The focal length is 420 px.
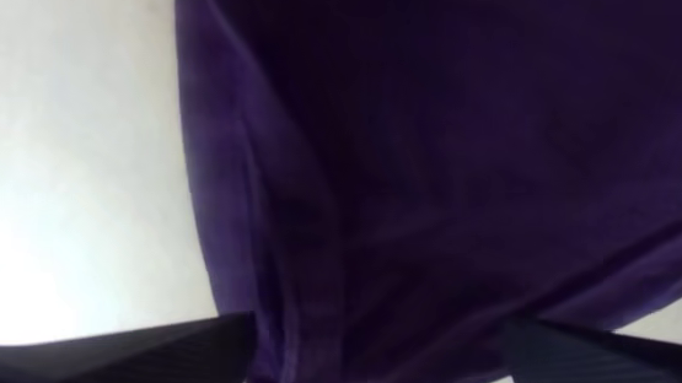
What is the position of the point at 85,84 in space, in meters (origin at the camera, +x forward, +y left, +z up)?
(0.088, 0.063, 0.027)

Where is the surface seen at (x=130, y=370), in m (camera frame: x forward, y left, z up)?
(0.057, 0.034, -0.027)

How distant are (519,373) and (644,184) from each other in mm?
112

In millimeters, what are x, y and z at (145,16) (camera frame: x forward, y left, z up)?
(86, 46, 41)

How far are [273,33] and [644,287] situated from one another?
0.668ft

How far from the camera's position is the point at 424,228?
0.127 meters

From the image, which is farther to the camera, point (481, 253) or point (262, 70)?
point (481, 253)

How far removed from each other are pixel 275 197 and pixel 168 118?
3.4 centimetres

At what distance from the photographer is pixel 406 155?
0.114m

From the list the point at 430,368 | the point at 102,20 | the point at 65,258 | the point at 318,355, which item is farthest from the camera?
the point at 430,368

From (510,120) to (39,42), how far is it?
0.131 metres

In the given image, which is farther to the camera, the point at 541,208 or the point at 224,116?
the point at 541,208

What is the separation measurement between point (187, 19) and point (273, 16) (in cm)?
2.0

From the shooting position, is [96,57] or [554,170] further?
[554,170]

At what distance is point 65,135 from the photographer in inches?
3.62

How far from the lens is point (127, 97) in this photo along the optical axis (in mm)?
93

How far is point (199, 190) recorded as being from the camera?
0.105 m

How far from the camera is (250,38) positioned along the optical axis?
89mm

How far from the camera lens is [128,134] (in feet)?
0.318

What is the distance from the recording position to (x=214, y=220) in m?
0.109

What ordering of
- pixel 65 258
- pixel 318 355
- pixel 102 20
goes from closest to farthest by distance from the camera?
pixel 102 20, pixel 65 258, pixel 318 355

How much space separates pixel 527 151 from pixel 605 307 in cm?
10.3

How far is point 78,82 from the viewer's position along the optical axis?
0.087 metres
